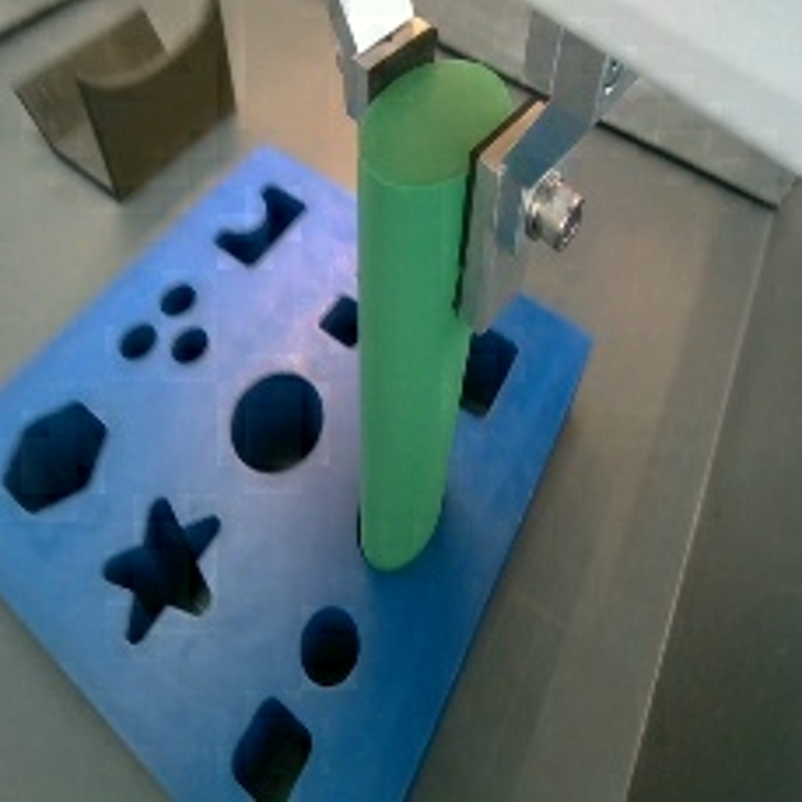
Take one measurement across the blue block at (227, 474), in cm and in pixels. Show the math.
True size ~ 22.8 cm
Edges: (37, 362), (478, 622)
Apparent size = sqrt((478 - 37)**2 + (622 - 362)**2) = 512 px
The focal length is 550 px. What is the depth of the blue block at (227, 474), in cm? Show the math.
Distance from the camera = focal length * true size / apparent size = 550 * 22.8 / 512 = 24.5 cm
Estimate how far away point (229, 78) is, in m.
0.449
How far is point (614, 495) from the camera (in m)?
0.300
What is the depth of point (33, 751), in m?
0.231
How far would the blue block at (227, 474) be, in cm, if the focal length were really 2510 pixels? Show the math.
Distance from the camera = focal length * true size / apparent size = 2510 * 22.8 / 512 = 111.8 cm
